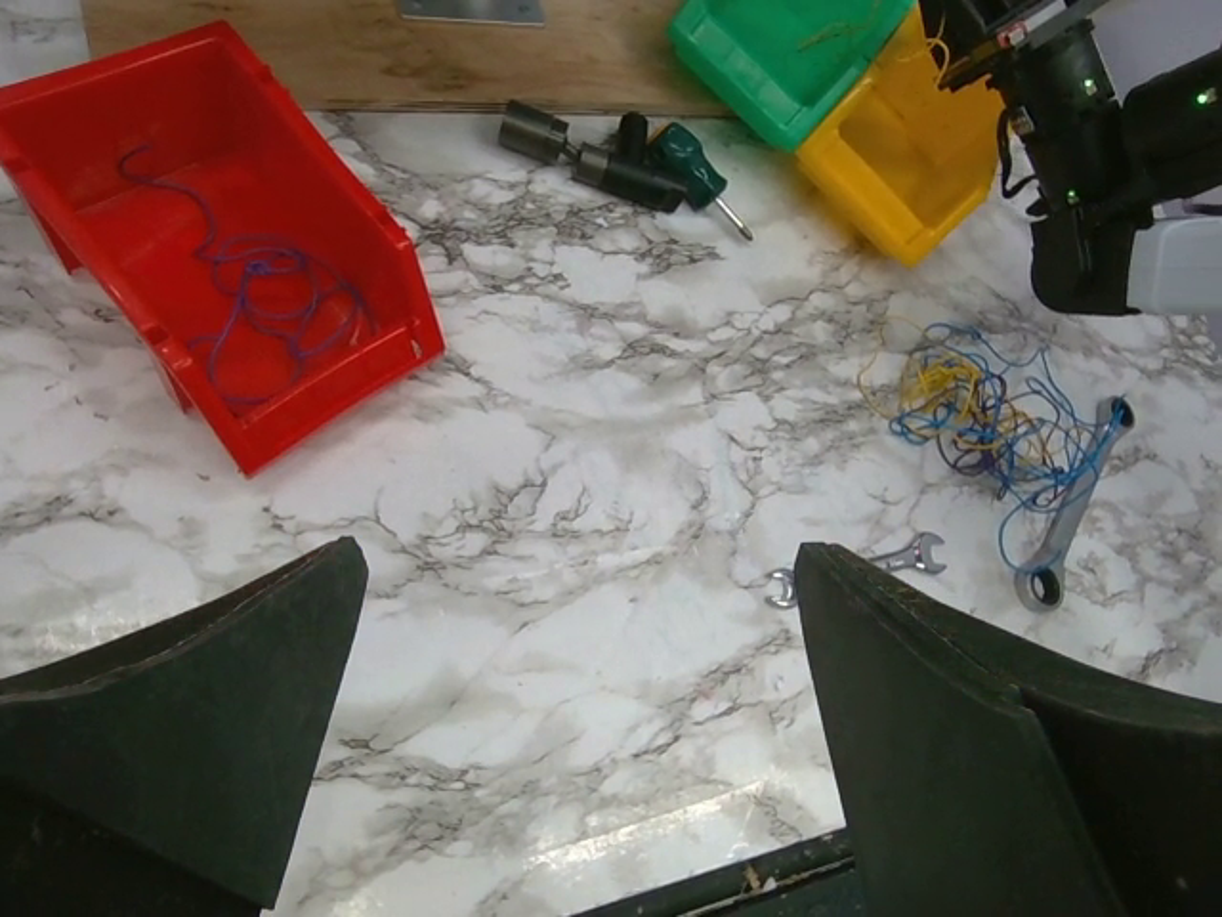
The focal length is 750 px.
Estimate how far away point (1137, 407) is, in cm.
65.4
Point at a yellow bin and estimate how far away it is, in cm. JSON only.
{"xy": [902, 153], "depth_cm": 61.7}
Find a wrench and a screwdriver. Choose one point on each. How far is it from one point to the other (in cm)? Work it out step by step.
Wrench: pixel (1041, 577), depth ≈ 54.4 cm
Screwdriver: pixel (676, 151), depth ≈ 50.0 cm
Offset in the image plane ≈ 39.9 cm
Depth offset = 54.4 - 50.0 = 4.4 cm
Distance = √(offset in the image plane² + depth offset²) = √(39.9² + 4.4²) = 40.1 cm
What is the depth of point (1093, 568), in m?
0.575
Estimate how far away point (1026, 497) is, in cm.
57.0
